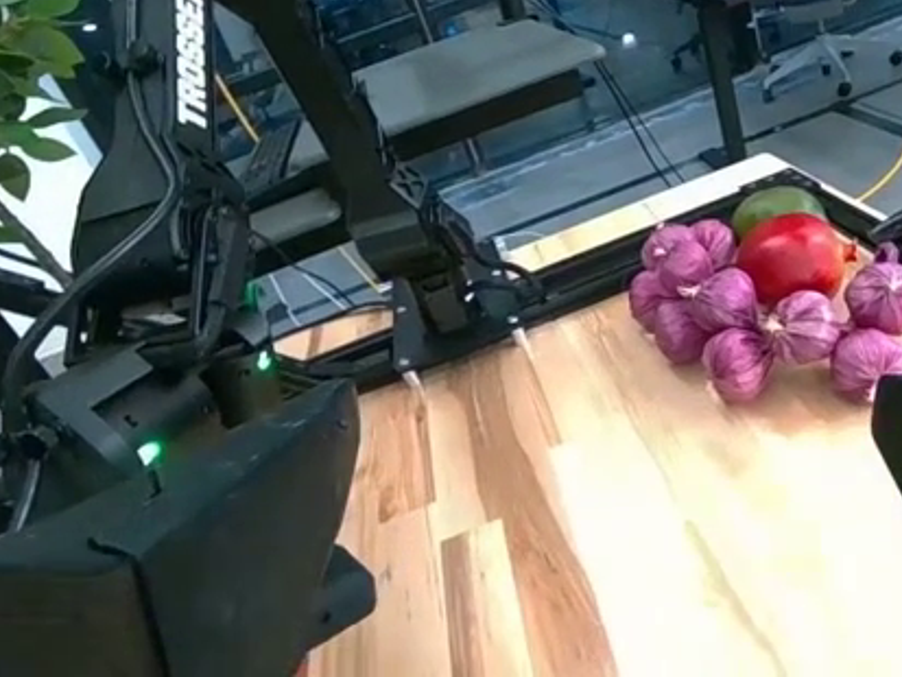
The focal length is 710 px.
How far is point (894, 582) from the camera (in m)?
0.353
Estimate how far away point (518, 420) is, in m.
0.560
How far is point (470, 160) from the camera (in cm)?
378.3
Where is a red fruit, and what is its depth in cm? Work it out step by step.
Location: (791, 254)
Opposite edges: (737, 265), (847, 250)
Span in pixels = √((847 − 737)² + (265 − 250)²) = 111 px
Actual span ≈ 8.3 cm
Depth = focal length × actual span ÷ span in pixels = 710 × 8.3 ÷ 111 = 53.1 cm
